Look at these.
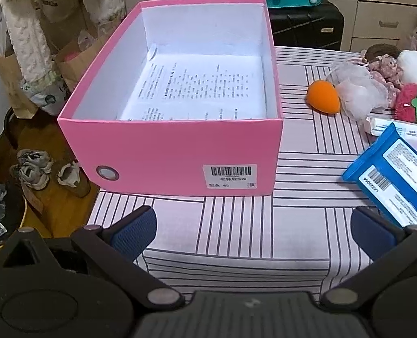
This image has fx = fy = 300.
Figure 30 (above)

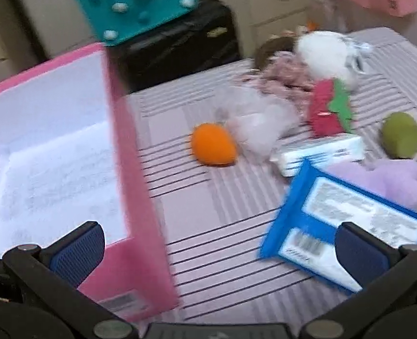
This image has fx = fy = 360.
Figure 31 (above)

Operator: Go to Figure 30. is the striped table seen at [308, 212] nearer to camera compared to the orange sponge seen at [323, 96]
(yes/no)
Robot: Yes
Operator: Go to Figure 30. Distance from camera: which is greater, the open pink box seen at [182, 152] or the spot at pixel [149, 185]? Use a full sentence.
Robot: Between the open pink box seen at [182, 152] and the spot at pixel [149, 185], the greater distance from the camera belongs to the spot at pixel [149, 185].
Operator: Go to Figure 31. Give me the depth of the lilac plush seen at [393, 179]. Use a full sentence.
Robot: The lilac plush seen at [393, 179] sits 269 millimeters from the camera.
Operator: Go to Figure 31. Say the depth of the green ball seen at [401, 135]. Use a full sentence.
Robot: The camera is separated from the green ball seen at [401, 135] by 309 millimeters.
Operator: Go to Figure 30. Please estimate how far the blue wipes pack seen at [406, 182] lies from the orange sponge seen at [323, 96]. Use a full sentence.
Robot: The segment joining the blue wipes pack seen at [406, 182] and the orange sponge seen at [323, 96] has a length of 163 millimeters.
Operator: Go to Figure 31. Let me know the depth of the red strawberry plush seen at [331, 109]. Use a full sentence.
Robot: From where the picture was taken, the red strawberry plush seen at [331, 109] is about 338 millimeters away.
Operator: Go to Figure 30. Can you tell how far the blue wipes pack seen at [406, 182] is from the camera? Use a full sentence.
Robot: The distance from the camera to the blue wipes pack seen at [406, 182] comes out to 260 millimeters.
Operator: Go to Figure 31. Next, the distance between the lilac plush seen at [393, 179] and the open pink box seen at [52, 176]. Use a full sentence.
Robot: Between the lilac plush seen at [393, 179] and the open pink box seen at [52, 176], the distance is 369 millimeters.
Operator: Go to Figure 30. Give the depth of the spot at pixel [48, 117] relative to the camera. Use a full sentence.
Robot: Judging by eye, the spot at pixel [48, 117] is 1490 millimeters from the camera.
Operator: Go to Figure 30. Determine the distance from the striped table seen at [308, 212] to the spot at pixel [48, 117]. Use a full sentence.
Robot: Between the striped table seen at [308, 212] and the spot at pixel [48, 117], the distance is 1580 millimeters.
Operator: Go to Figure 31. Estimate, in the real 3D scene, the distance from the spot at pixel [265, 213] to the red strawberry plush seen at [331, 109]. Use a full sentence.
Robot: The distance separating the spot at pixel [265, 213] and the red strawberry plush seen at [331, 109] is roughly 121 millimeters.
